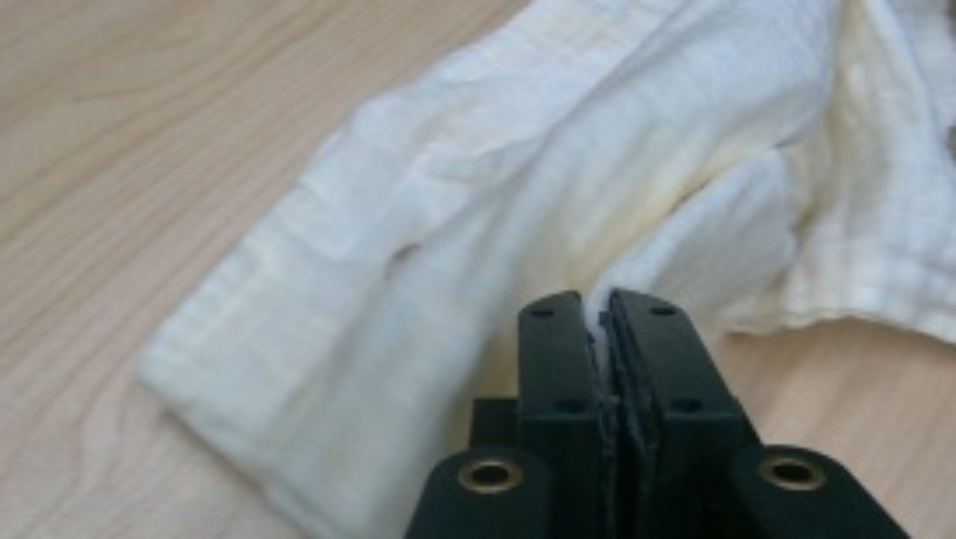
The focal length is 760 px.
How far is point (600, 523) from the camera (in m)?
0.086
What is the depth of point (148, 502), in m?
0.151
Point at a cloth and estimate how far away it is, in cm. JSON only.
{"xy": [674, 145], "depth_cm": 16.0}
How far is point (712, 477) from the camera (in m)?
0.080
